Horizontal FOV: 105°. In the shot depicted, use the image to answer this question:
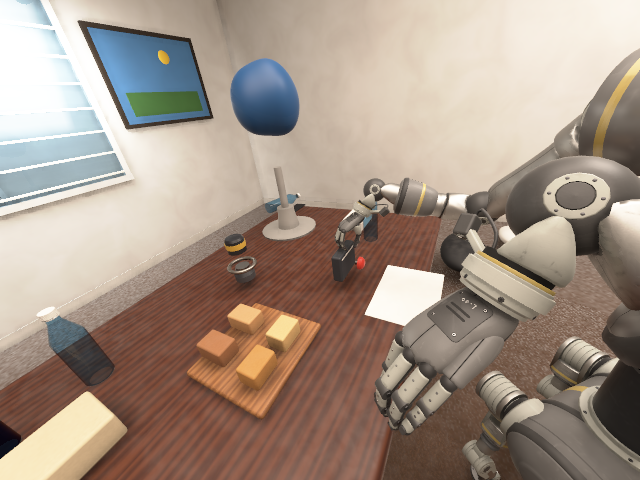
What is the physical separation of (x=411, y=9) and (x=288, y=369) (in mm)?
2963

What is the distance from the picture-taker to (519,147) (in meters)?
2.285

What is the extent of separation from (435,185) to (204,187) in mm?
2768

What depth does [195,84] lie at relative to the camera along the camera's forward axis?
2831mm

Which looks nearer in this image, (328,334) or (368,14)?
(328,334)

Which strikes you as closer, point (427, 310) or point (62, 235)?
point (427, 310)

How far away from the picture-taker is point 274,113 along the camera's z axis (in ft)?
3.343

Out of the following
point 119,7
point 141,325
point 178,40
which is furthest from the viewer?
point 178,40

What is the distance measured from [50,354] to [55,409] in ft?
5.649

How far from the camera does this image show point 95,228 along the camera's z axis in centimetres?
222.1

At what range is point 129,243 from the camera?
8.110 feet

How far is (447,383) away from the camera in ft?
0.613

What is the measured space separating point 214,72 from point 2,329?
10.328 feet

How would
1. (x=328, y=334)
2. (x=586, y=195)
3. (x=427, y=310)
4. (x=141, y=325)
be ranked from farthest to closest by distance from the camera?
(x=141, y=325) > (x=328, y=334) > (x=427, y=310) > (x=586, y=195)

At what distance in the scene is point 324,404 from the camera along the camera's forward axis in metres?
0.550

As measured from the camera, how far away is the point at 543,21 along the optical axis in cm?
187.6

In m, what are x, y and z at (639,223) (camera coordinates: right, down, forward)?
(0.183, -0.009, 0.142)

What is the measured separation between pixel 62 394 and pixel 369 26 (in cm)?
321.4

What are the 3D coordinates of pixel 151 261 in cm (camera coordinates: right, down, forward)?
(-181.2, 23.1, 266.8)

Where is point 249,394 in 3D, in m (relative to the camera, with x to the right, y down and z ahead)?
(-0.163, 0.356, 0.572)

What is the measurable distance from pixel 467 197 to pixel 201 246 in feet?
9.594

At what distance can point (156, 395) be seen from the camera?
2.022ft

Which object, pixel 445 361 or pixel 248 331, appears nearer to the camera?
pixel 445 361
